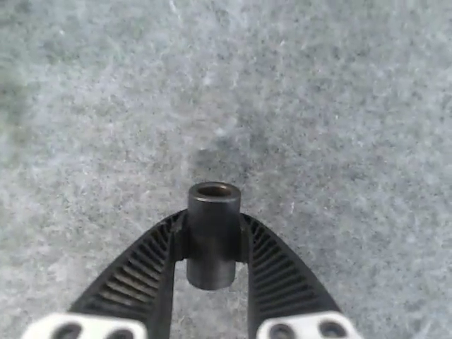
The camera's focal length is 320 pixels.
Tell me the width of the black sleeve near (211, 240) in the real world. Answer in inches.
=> Somewhere near 0.8 in.
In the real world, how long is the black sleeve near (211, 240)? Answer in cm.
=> Around 4.0 cm long.
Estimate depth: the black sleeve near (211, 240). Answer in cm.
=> Its depth is about 11.2 cm.
